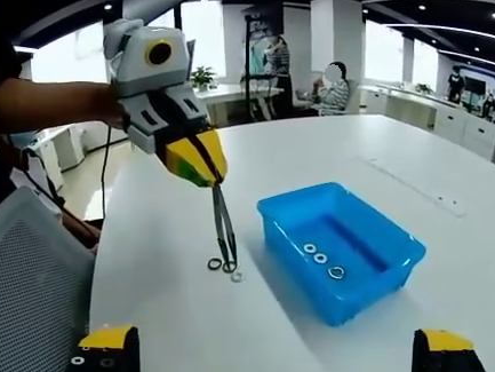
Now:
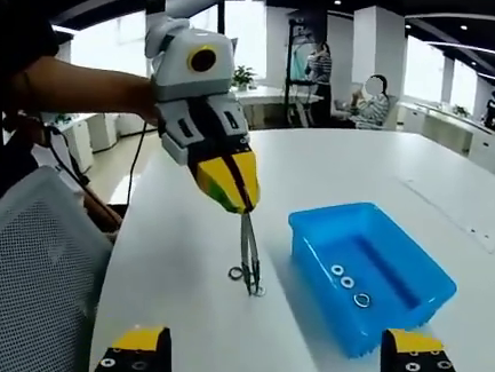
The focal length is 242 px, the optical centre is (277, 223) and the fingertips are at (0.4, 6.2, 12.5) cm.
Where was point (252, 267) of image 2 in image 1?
[228, 241]
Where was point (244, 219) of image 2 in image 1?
[215, 192]
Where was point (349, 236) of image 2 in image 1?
[318, 216]
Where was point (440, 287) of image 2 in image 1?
[410, 252]
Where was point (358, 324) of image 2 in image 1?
[335, 295]
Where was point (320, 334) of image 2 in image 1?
[301, 309]
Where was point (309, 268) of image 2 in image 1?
[282, 250]
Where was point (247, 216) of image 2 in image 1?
[218, 190]
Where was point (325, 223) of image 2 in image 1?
[293, 206]
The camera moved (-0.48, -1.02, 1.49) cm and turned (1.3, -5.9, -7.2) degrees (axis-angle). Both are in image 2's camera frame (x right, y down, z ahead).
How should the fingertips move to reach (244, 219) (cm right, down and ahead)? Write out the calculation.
Same point in image 1: (215, 192)
Lens distortion: too large to triangulate
Depth by eye: about 19.0 cm
Right of the camera = (x - centre x) * depth / focal length = (244 - 277) * 19.0 / 242 = -2.6 cm
Down from the camera = (y - centre y) * depth / focal length = (219 - 223) * 19.0 / 242 = -0.3 cm
From the fingertips = (right, down, depth) - fingertips = (-2.6, -0.3, 19.0) - (0.4, 6.2, 12.5) = (-3.0, -6.5, 6.5) cm
Between the fingers? no
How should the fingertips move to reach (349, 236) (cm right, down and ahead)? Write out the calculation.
Same point in image 1: (318, 216)
Lens distortion: small
Corrected for the turn = (318, 216) rotated by (-1.3, 5.9, 7.2) degrees = (344, 228)
Shift in y = 228 - 236 = -8 px, too small to triangulate
Depth by eye: about 31.8 cm
Right of the camera: about 9.7 cm
Down from the camera: about 1.7 cm
From the fingertips = (right, down, depth) - fingertips = (9.7, 1.7, 31.8) - (0.4, 6.2, 12.5) = (9.3, -4.5, 19.3) cm
Between the fingers? no
